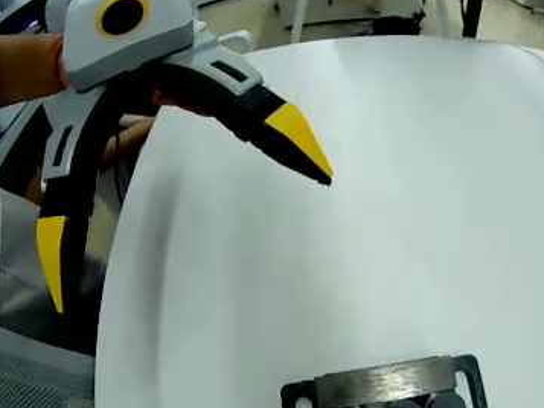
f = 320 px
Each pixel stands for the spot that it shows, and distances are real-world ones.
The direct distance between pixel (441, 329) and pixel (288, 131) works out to 16.8 centimeters.
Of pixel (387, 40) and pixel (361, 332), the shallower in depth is pixel (361, 332).
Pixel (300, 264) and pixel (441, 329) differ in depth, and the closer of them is pixel (441, 329).
